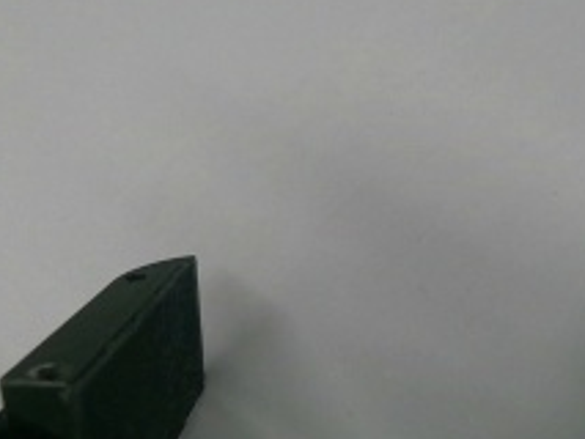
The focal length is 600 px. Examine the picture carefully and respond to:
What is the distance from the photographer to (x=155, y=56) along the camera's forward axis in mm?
148

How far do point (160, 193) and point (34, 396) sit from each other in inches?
2.74

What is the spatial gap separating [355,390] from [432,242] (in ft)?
0.106

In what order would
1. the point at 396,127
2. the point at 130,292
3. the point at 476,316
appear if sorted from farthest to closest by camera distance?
the point at 396,127 → the point at 476,316 → the point at 130,292

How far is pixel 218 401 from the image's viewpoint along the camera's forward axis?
10.2 cm

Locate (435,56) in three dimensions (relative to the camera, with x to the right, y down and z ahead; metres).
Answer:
(0.034, -0.038, 0.138)

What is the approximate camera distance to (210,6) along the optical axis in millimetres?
155

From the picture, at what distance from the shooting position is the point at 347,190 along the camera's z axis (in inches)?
4.77

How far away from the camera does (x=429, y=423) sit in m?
0.095

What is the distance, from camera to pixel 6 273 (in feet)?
0.395

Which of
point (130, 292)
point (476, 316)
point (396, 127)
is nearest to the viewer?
point (130, 292)

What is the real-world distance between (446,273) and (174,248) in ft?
0.172

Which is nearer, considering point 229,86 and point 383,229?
point 383,229

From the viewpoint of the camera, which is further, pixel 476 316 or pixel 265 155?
pixel 265 155

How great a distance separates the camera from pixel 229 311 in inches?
4.34

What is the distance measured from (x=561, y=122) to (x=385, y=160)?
0.040m

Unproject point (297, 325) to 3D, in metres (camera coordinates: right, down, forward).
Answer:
(0.001, 0.019, 0.107)

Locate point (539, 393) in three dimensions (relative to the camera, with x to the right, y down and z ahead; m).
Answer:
(0.041, 0.029, 0.095)

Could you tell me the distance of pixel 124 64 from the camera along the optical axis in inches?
5.80

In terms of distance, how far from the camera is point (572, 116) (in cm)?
12.5

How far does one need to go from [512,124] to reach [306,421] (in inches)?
2.98

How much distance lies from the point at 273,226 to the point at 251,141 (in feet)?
0.073

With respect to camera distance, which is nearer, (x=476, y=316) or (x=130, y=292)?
(x=130, y=292)
